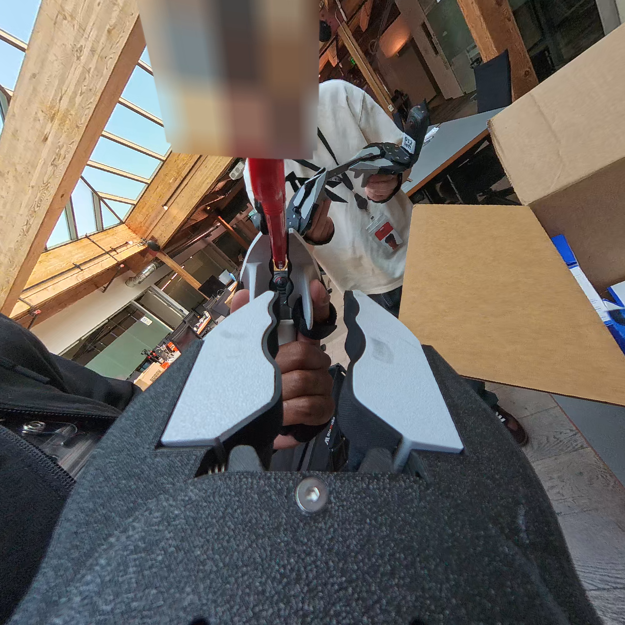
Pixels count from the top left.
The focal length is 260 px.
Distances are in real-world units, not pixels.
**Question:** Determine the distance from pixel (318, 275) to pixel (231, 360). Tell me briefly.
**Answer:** 0.14 m or so.

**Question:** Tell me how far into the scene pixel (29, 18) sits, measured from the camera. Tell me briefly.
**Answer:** Depth: 3.95 m.

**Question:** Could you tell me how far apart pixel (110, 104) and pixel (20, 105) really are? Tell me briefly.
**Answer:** About 0.75 m, straight-line.

